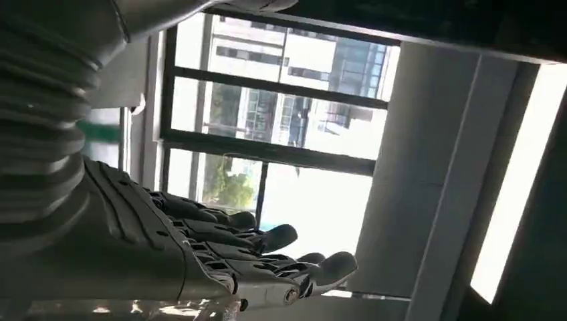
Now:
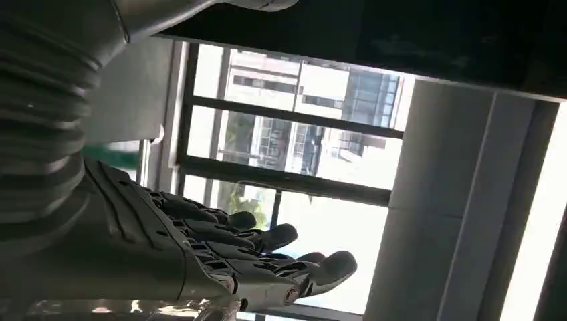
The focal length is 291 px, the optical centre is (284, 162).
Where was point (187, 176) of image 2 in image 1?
[172, 150]
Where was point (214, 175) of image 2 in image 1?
[200, 148]
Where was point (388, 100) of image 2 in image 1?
[375, 72]
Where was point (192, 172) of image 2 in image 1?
[177, 146]
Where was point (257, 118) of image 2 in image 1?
[242, 90]
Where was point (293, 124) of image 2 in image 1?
[280, 97]
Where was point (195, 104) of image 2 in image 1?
[177, 75]
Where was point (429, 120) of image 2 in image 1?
[414, 91]
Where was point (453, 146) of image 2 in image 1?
[437, 117]
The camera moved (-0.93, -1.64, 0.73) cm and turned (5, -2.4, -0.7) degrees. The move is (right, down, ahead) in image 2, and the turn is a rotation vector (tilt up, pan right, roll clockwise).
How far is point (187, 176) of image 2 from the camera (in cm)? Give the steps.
In image 1: (172, 150)
Lens distortion: small
Corrected for the turn = (172, 150) rotated by (-5, 2.4, 0.7) degrees = (186, 174)
Shift in y = 174 - 176 = -2 px, too small to triangulate
Estimated depth ~ 229.0 cm
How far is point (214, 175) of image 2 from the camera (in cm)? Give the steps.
In image 1: (200, 148)
Lens distortion: small
Corrected for the turn = (200, 148) rotated by (-5, 2.4, 0.7) degrees = (213, 172)
Shift in y = 172 - 175 = -3 px, too small to triangulate
Estimated depth ~ 222.7 cm
